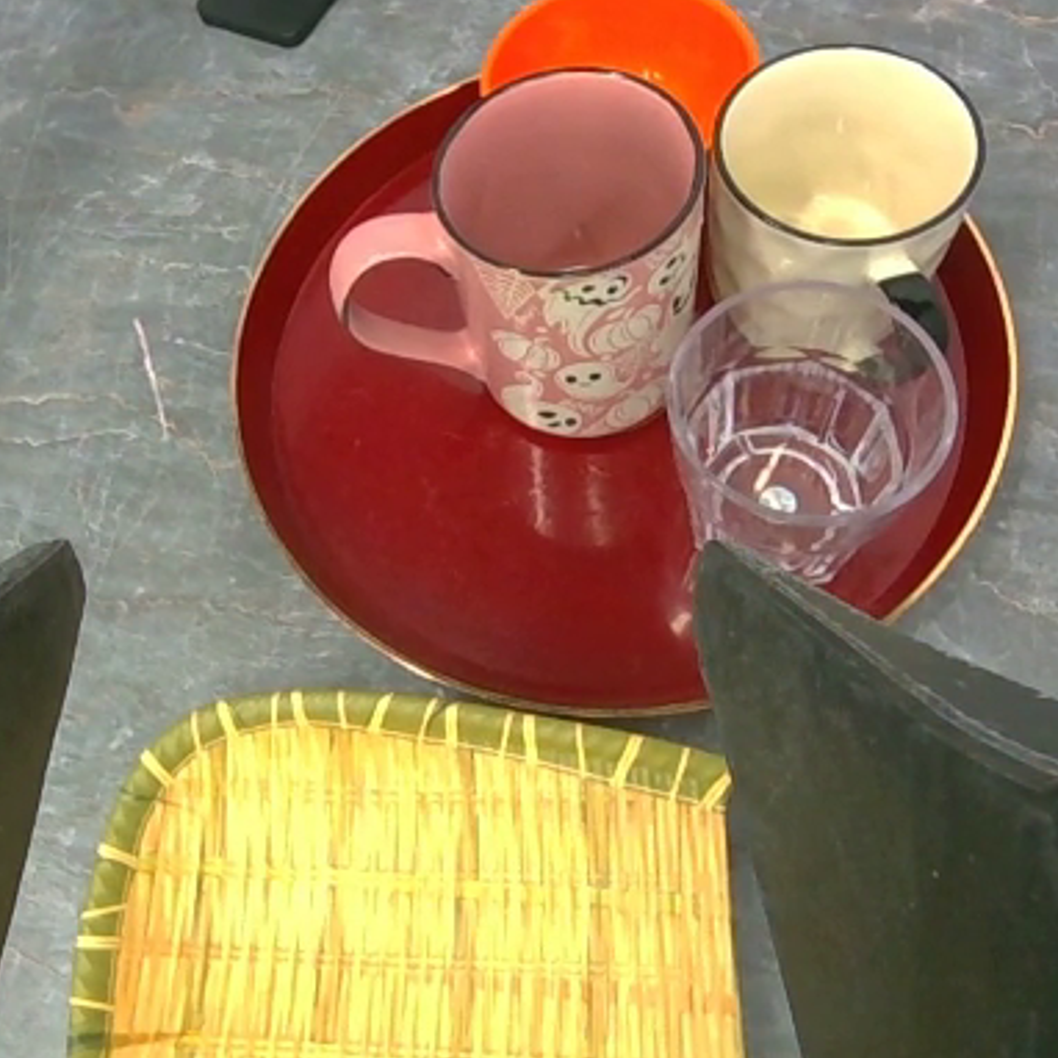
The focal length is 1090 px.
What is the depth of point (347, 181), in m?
0.498
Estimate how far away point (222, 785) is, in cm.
37.9
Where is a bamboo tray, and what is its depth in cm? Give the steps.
Pixel: (353, 884)
Opposite edges: (92, 886), (727, 886)
Size in the image = 727 − 92 = 635 px
Actual size ≈ 20.5 cm
Distance from the camera = focal length × actual size ÷ size in the image = 1090 × 20.5 ÷ 635 = 35.2 cm
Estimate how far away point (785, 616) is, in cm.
11.5
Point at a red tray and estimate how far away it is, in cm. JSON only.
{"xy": [510, 560], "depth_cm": 41.5}
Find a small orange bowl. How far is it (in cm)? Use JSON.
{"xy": [646, 26], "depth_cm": 46.6}
